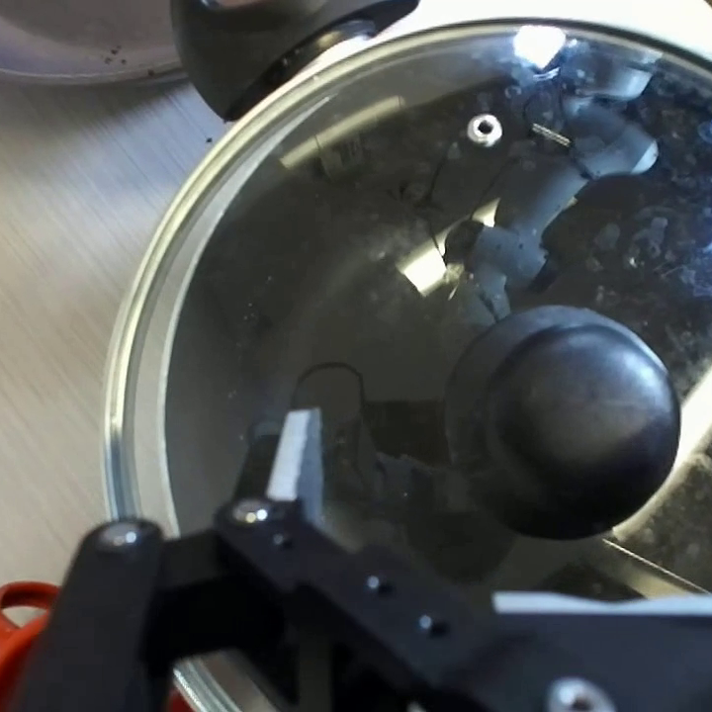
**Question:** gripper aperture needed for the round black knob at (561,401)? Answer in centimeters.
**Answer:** around 5.4 cm

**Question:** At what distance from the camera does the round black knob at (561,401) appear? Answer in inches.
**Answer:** around 6.4 in

